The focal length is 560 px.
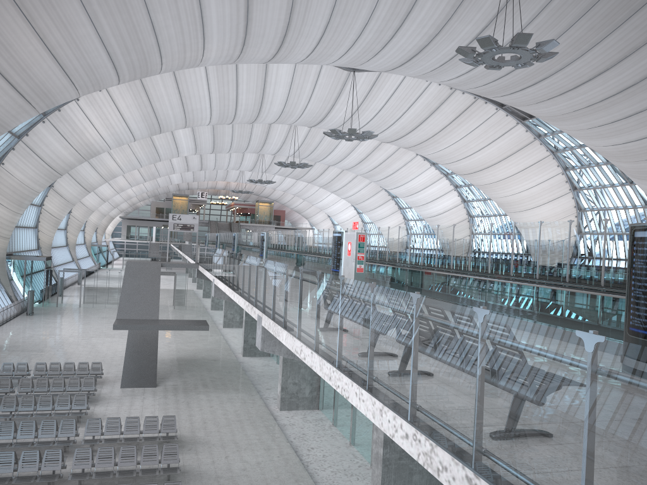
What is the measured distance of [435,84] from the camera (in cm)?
4294

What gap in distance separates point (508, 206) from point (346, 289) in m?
51.9

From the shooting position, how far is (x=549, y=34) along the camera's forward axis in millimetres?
28142

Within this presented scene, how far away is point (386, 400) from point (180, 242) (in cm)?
5230

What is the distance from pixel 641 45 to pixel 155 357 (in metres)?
28.4

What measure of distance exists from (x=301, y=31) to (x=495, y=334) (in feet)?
85.8

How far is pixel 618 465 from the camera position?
252 centimetres

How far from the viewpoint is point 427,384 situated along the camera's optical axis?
4.30m

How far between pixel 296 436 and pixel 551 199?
40.6m

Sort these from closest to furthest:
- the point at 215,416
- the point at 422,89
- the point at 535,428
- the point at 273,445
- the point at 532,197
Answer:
the point at 535,428 → the point at 273,445 → the point at 215,416 → the point at 422,89 → the point at 532,197

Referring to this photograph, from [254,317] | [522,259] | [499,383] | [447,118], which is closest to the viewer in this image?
[499,383]

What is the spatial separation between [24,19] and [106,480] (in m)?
17.0

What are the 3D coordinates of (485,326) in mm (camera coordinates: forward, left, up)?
(3587, -1038, -540)

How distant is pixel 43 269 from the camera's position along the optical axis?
151 ft

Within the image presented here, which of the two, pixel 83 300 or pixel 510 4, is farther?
pixel 83 300

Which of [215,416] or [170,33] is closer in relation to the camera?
[215,416]

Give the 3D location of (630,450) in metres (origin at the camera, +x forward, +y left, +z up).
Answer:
(2.46, -1.35, -0.91)

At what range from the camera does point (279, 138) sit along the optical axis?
62.3 m

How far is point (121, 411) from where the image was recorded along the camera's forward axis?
20.1 metres

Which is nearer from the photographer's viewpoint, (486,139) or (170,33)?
(170,33)

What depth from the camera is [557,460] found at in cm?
289

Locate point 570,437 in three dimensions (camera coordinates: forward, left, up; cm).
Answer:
(282, -124, -98)

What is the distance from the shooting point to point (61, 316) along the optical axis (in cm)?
4126
